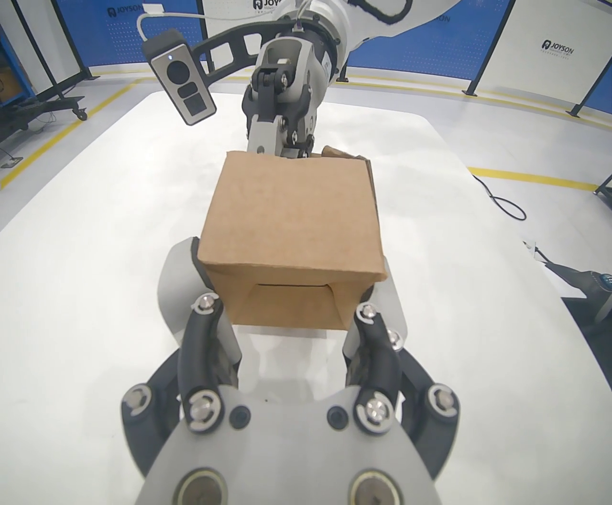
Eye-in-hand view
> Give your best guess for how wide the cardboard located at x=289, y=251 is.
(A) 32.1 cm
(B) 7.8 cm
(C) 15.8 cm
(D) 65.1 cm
B
